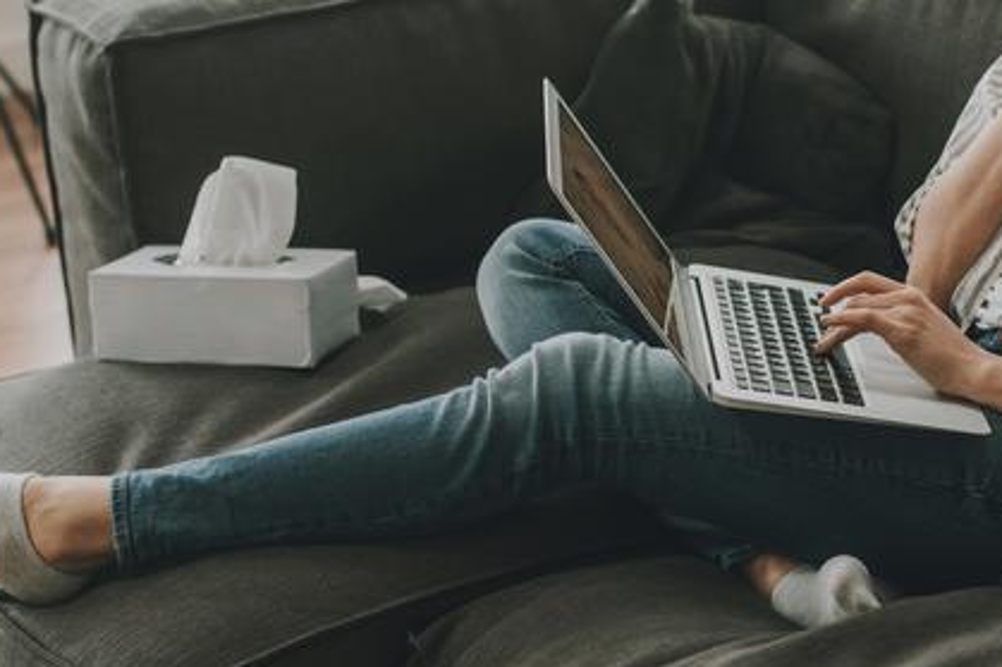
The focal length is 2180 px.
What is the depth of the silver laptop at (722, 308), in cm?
182.2
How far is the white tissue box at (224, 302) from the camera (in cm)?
213.3
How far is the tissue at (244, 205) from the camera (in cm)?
215.2
